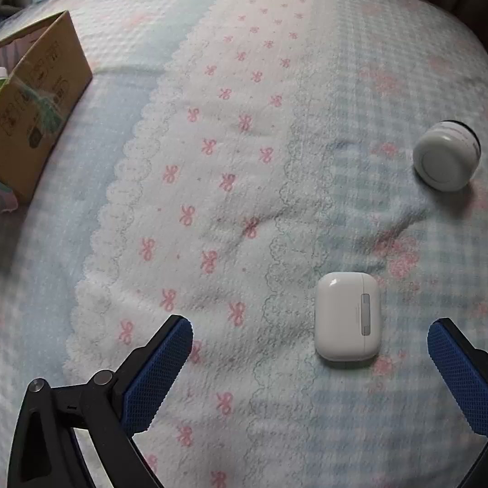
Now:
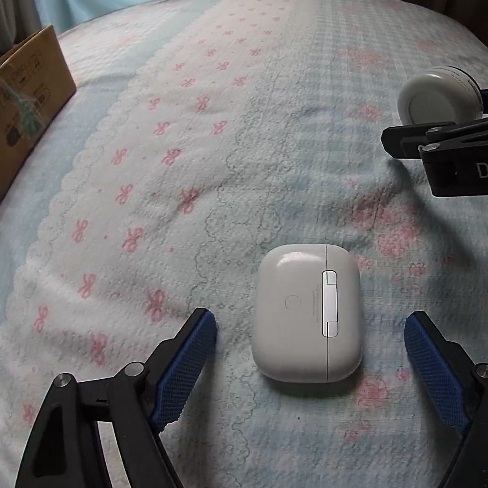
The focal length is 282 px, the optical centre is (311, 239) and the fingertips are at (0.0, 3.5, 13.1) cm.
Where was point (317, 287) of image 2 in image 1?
[358, 305]
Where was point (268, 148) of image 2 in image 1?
[312, 183]
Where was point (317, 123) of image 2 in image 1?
[348, 158]
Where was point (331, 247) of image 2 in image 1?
[365, 276]
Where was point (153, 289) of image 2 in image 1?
[234, 302]
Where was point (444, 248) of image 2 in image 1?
[432, 273]
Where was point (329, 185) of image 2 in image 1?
[360, 222]
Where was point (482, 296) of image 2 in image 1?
[452, 307]
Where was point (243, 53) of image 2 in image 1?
[274, 63]
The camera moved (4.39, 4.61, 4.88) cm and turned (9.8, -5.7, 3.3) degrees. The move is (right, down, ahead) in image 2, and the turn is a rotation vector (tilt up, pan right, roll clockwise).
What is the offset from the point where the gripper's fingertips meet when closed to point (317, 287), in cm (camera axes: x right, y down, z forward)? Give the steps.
Match in image 1: (358, 305)
Lens distortion: small
With the camera's turn undone = (358, 305) rotated by (-9.8, 5.7, -3.3) degrees = (397, 357)
Shift in x = 397 − 317 = 80 px
Pixels from centre = 397 − 311 = 86 px
Depth = (focal length × move right − pixels from centre × move ahead) ÷ shift = (282 × 4.39 − 86 × 4.88) ÷ 80 = (1237.98 − 419.68) ÷ 80 = 818.3 ÷ 80 = 10.2 cm
Right of the camera = (x − centre x) × depth ÷ focal length = (317 − 311) × 10.2 ÷ 282 = 0.2 cm
Down from the camera = (y − centre y) × depth ÷ focal length = (287 − 239) × 10.2 ÷ 282 = 1.7 cm
From the fingertips = (right, down, depth) − fingertips = (0.2, 1.7, 10.2) − (0.0, 3.5, 13.1) = (0.2, -1.8, -2.9) cm
Between the fingers? no
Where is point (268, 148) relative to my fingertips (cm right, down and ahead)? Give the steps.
Match in image 1: (312, 183)
Lens distortion: small
With the camera's turn undone = (312, 183) rotated by (-9.8, 5.7, -3.3) degrees = (338, 231)
Shift in y = 231 − 148 = 83 px
Pixels from centre = 231 − 239 = -8 px
Depth = (focal length × move down − pixels from centre × move ahead) ÷ shift = (282 × 4.61 − (-8) × 4.88) ÷ 83 = (1300.02 − (-39.04)) ÷ 83 = 1339.06 ÷ 83 = 16.1 cm
Right of the camera ≈ -2.6 cm
Down from the camera ≈ -5.5 cm
From the fingertips = (right, down, depth) − fingertips = (-2.6, -5.5, 16.1) − (0.0, 3.5, 13.1) = (-2.6, -9.0, 3.0) cm
Between the fingers? no
